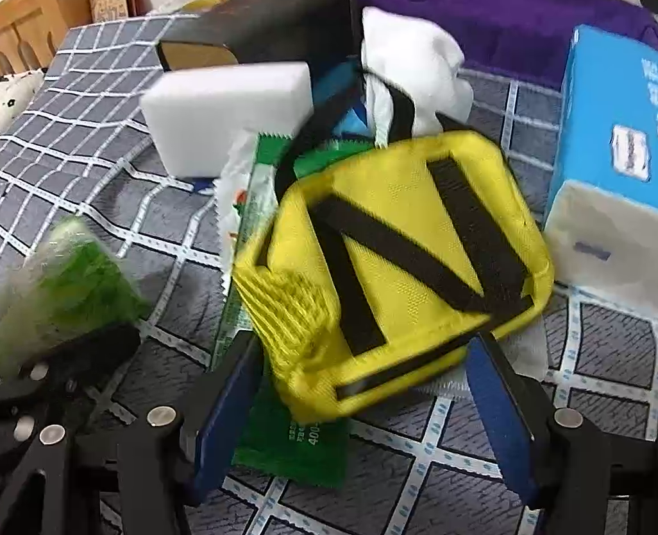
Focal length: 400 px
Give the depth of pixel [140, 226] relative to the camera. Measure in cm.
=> ~19.3cm.
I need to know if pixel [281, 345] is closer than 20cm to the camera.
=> Yes.
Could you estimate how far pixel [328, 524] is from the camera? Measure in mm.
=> ~113mm.
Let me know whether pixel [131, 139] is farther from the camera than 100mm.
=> Yes.
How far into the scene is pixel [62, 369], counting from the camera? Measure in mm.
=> ~122mm.
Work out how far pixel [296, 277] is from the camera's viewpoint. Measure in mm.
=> ~107mm.
